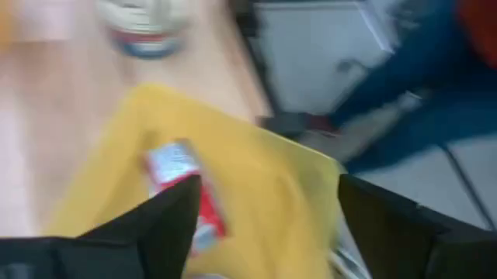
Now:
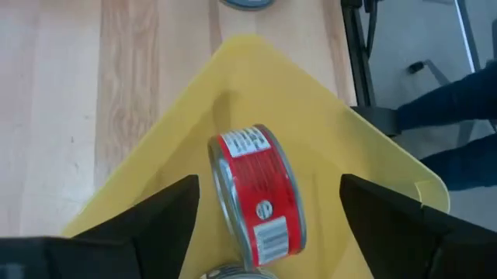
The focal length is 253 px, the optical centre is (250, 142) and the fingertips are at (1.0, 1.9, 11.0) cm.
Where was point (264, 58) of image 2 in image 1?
[166, 99]
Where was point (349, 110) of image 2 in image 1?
[254, 127]
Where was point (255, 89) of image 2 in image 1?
[171, 124]
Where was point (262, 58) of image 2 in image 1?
[165, 99]
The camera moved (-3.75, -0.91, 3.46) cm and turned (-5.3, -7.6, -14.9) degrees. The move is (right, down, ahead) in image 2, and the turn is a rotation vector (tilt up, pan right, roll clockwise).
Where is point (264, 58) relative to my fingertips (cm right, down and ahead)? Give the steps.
In image 1: (166, 99)
Lens distortion: small
Corrected for the turn = (166, 99) rotated by (5.3, 7.6, 14.9) degrees = (217, 61)
Parallax in x = 217 − 264 = -47 px
Pixels from centre = 217 − 250 = -33 px
Depth = (focal length × move right − pixels from centre × move ahead) / parallax = (253 × (-3.75) − (-33) × 3.46) / (-47) = (-948.75 − (-114.18)) / (-47) = -834.57 / (-47) = 17.8 cm
Right of the camera = (x − centre x) × depth / focal length = (264 − 250) × 17.8 / 253 = 1.0 cm
Down from the camera = (y − centre y) × depth / focal length = (58 − 142) × 17.8 / 253 = -5.9 cm
From the fingertips = (right, down, depth) − fingertips = (1.0, -5.9, 17.8) − (1.0, 1.9, 11.0) = (0.0, -7.8, 6.8) cm
Would closing now pinch that exact spot? no
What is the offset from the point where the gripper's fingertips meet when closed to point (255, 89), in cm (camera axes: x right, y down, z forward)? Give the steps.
In image 1: (171, 124)
Lens distortion: small
Corrected for the turn = (171, 124) rotated by (5.3, 7.6, 14.9) degrees = (215, 86)
Parallax in x = 215 − 255 = -40 px
Pixels from centre = 215 − 250 = -35 px
Depth = (focal length × move right − pixels from centre × move ahead) / parallax = (253 × (-3.75) − (-35) × 3.46) / (-40) = (-948.75 − (-121.1)) / (-40) = -827.65 / (-40) = 20.7 cm
Right of the camera = (x − centre x) × depth / focal length = (255 − 250) × 20.7 / 253 = 0.4 cm
Down from the camera = (y − centre y) × depth / focal length = (89 − 142) × 20.7 / 253 = -4.3 cm
From the fingertips = (right, down, depth) − fingertips = (0.4, -4.3, 20.7) − (1.0, 1.9, 11.0) = (-0.6, -6.2, 9.7) cm
Would closing now pinch that exact spot? no
